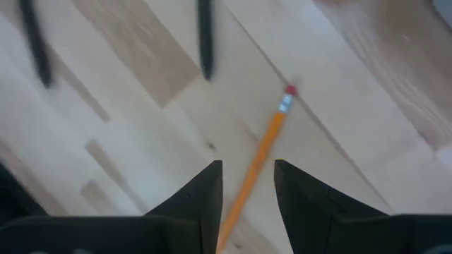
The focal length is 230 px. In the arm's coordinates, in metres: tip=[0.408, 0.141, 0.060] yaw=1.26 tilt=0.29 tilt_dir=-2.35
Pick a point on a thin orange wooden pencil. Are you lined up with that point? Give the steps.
Thin orange wooden pencil: pixel (258, 160)
Going straight down, the gripper lands at: (264, 133)
Error right in the picture ≈ -0.003 m
Error up in the picture ≈ -0.022 m
Picture right, in the arm's axes = (cos(yaw), sin(yaw)) = (cos(1.26), sin(1.26)) = (0.306, 0.952)
Picture up, in the arm's axes = (-sin(yaw), cos(yaw)) = (-0.952, 0.306)
Move = error right × picture right + error up × picture up = -0.003 × (0.306, 0.952) + (-0.022) × (-0.952, 0.306) = (0.020, -0.010) m
New position = tip + move = (0.408, 0.141) + (0.020, -0.010) = (0.428, 0.131) m
Distance to move = √(0.020² + (-0.010)²) = 0.022 m
Lined up (within 0.02 m)? 0.022 ≥ 0.02, so no
